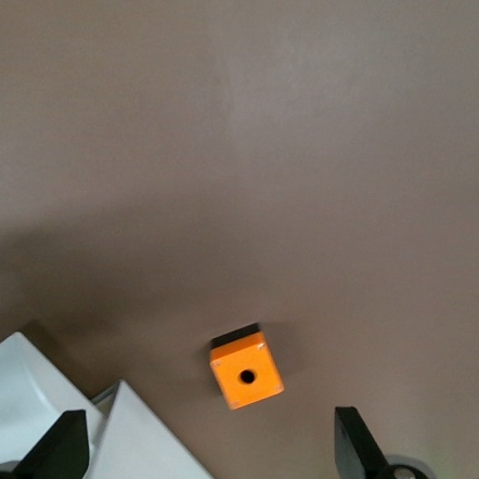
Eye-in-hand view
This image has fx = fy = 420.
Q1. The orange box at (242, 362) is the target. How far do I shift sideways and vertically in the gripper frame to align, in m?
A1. 0.019m right, then 0.112m down

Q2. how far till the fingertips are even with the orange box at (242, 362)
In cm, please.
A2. 36.3cm

